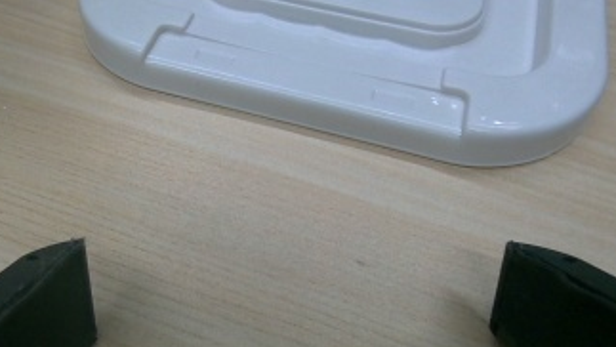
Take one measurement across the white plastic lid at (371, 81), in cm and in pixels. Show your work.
Physical size: about 13.9 cm
Opposite edges: (130, 81), (605, 81)
Apparent size = 605 - 130 = 475 px
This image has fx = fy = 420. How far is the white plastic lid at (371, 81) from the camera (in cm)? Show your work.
Depth = focal length * physical size / apparent size = 420 * 13.9 / 475 = 12.3 cm
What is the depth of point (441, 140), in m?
0.11
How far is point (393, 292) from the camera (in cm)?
10.0
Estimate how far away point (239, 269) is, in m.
0.10
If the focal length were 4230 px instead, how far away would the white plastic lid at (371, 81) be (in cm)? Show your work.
Depth = focal length * physical size / apparent size = 4230 * 13.9 / 475 = 123.8 cm
